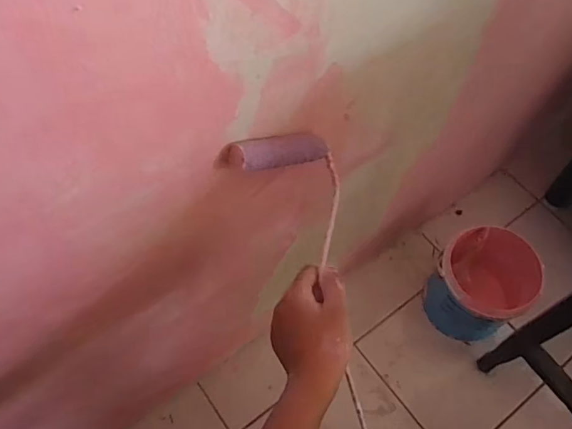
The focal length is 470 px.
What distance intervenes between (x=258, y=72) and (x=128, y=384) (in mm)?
687

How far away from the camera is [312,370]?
0.422 meters

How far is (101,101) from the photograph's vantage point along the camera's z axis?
0.326 m

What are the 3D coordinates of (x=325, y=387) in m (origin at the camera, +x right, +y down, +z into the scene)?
(0.037, 0.160, 0.416)

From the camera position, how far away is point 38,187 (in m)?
0.336

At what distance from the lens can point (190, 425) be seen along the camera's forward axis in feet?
2.994

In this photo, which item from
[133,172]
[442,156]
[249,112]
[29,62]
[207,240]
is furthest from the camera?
[442,156]

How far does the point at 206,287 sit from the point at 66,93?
385 millimetres

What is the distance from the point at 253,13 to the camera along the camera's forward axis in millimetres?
356

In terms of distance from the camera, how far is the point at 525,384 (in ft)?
3.019

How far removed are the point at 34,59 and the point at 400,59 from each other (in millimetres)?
366

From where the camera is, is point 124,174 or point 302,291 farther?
point 302,291

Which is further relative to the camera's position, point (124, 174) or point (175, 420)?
point (175, 420)

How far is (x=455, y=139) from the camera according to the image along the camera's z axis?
0.989 m

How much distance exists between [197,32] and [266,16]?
0.060 meters

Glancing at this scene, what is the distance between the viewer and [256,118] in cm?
44.0

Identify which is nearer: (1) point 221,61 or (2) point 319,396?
(1) point 221,61

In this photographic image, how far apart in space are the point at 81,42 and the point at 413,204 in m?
0.902

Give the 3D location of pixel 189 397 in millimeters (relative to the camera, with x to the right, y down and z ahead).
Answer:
(-189, 365, 917)

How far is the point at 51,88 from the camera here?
0.299m

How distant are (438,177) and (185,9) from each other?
2.809ft

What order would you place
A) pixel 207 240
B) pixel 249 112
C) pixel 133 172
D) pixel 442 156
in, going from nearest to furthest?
1. pixel 133 172
2. pixel 249 112
3. pixel 207 240
4. pixel 442 156

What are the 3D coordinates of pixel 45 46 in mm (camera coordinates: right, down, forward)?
(-134, -93, 280)
